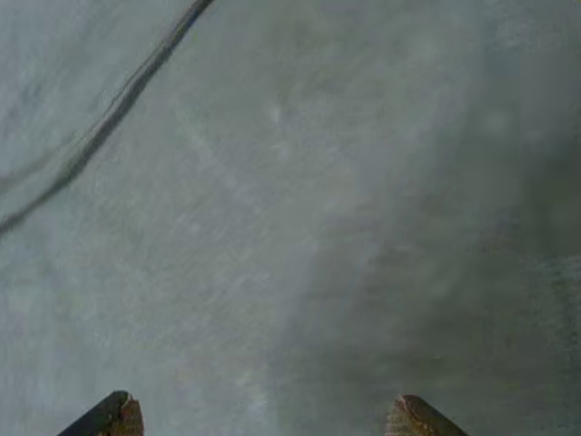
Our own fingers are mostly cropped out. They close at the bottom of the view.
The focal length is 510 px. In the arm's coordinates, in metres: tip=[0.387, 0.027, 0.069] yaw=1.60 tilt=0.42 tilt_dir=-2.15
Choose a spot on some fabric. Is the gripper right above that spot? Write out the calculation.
Fabric: at (289, 233)
Spot straight below the gripper: (346, 297)
Gap right in the image ≈ -0.019 m
Gap up in the image ≈ 0.021 m
Image right, in the arm's axes = (cos(yaw), sin(yaw)) = (cos(1.60), sin(1.60)) = (-0.029, 1.000)
Image up, in the arm's axes = (-sin(yaw), cos(yaw)) = (-1.000, -0.029)
Move = gap right × image right + gap up × image up = -0.019 × (-0.029, 1.000) + 0.021 × (-1.000, -0.029) = (-0.020, -0.020) m
New position = tip + move = (0.387, 0.027) + (-0.020, -0.020) = (0.367, 0.007) m
Distance to move = √((-0.020)² + (-0.020)²) = 0.028 m
Lined up (within 0.02 m)? 0.028 ≥ 0.02, so no
